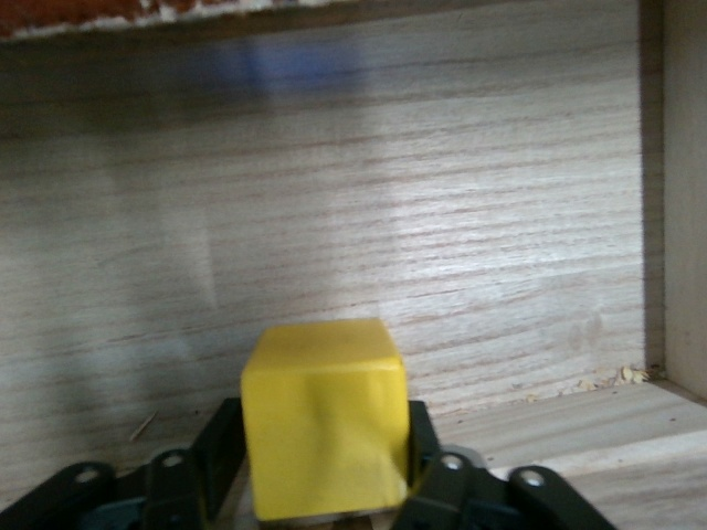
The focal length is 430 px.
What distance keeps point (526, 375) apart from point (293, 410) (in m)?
0.109

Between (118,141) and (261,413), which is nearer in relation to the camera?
(261,413)

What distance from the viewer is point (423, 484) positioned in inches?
4.11

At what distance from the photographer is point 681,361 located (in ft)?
0.590

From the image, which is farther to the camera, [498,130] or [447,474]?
[498,130]

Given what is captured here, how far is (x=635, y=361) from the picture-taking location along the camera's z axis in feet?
0.616

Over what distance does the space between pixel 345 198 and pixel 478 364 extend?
0.295 ft

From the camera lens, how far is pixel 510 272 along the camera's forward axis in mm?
176

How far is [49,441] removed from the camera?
16.9cm

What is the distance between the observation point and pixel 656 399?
0.577ft

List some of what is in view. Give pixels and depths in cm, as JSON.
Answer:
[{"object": "block", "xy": [324, 398], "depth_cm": 12.6}, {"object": "pale drawer floor", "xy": [387, 220], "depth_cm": 16.8}]

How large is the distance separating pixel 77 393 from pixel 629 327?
23.1 centimetres

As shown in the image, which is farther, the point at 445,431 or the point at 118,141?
the point at 445,431

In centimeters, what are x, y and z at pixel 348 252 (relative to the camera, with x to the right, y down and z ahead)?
(-0.3, -0.6, 16.8)

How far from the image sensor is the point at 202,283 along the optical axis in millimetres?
165

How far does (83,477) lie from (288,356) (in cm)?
6.1

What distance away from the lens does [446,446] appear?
0.491ft

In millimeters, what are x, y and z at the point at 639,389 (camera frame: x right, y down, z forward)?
(123, 53, 184)
